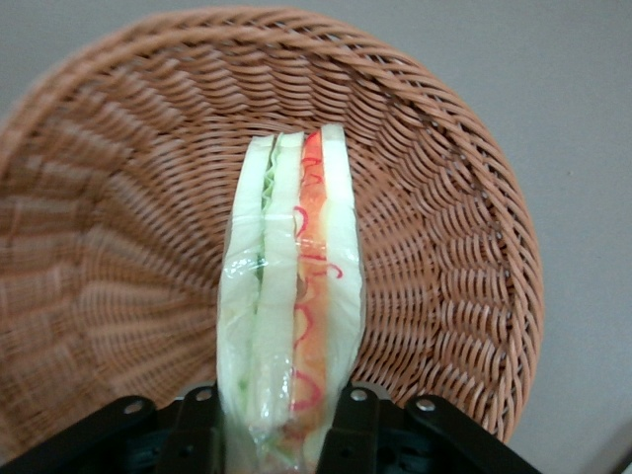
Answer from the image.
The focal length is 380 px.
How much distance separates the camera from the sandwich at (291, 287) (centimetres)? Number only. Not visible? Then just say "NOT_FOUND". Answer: 13.5
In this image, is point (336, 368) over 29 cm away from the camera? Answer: No.
